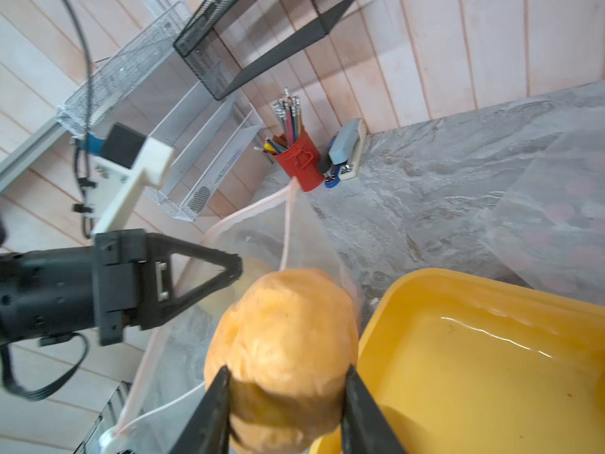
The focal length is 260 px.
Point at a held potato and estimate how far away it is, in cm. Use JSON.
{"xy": [284, 348], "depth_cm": 7.5}
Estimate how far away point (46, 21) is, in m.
0.529
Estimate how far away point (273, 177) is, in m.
0.816
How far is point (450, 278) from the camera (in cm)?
26.4
